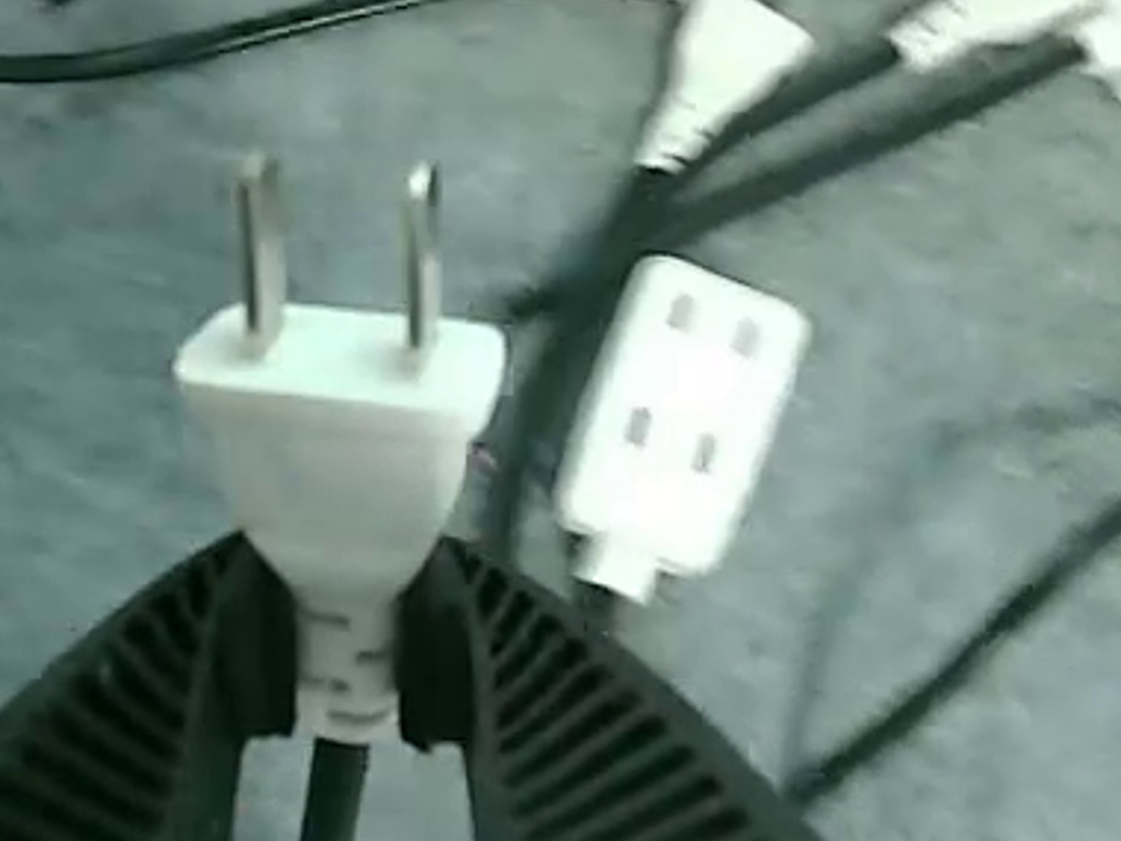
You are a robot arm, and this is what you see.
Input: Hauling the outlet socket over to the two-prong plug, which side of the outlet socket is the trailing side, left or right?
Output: Right
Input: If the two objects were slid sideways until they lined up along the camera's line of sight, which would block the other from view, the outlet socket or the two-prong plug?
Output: The two-prong plug
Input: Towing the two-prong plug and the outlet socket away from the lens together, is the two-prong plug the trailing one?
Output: Yes
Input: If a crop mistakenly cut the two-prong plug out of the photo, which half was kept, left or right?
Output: Right
